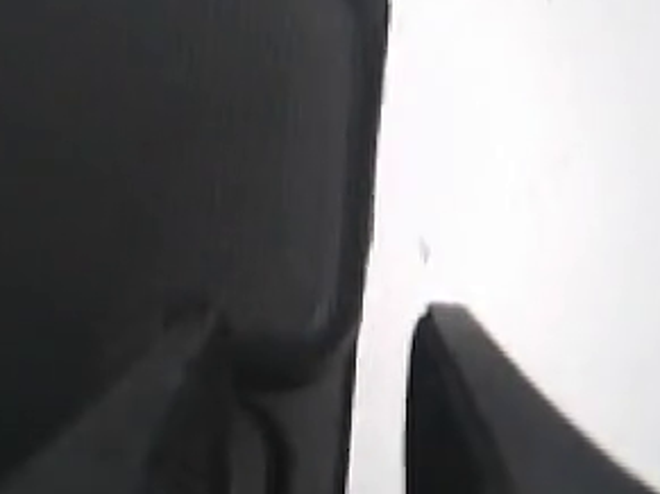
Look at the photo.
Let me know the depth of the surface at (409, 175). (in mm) Approximately 256 millimeters
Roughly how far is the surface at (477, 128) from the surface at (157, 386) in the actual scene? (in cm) Approximately 17.5 centimeters
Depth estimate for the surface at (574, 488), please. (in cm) Approximately 8.2 centimeters
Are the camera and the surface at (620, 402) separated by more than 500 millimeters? No
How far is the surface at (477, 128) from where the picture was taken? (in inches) Approximately 10.2 inches
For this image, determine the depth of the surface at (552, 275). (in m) Approximately 0.258 meters
